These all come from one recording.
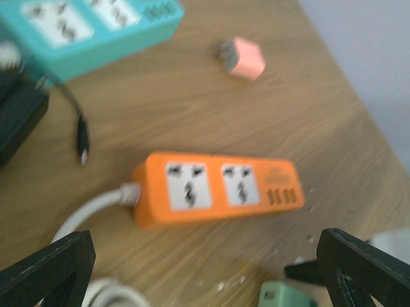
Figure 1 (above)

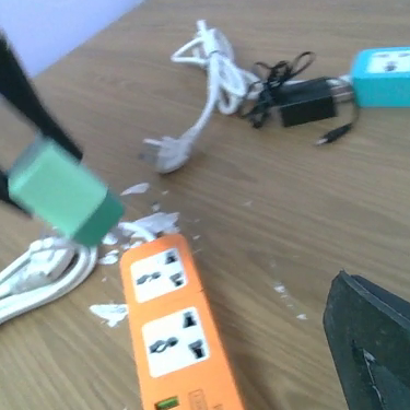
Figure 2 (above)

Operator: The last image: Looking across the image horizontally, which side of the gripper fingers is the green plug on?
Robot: left
